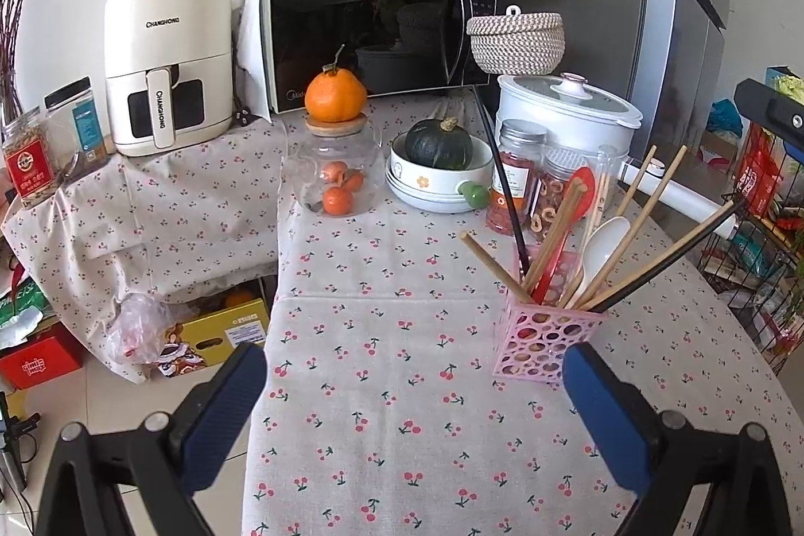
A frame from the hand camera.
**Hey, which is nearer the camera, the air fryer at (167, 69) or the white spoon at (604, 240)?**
The white spoon

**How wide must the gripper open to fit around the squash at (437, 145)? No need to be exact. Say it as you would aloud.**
Four inches

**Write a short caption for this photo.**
Kitchen table with utensils and jars

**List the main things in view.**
There is an air fryer, a microwave, a woven basket, a white pot with a lid, glass jars, stacked bowls, an orange pumpkin-like item, a dark green squash, a pink utensil holder, a wire rack and some boxes.

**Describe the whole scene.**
A table covered in a cherry-print cloth holds a pink holder full of utensils, with jars, stacked bowls and a white pot behind it. A white air fryer stands to the left, near a dark microwave, and boxes and bags sit below on the tiled floor. Two dark gripper fingers with blue pads reach in from the bottom of the view.

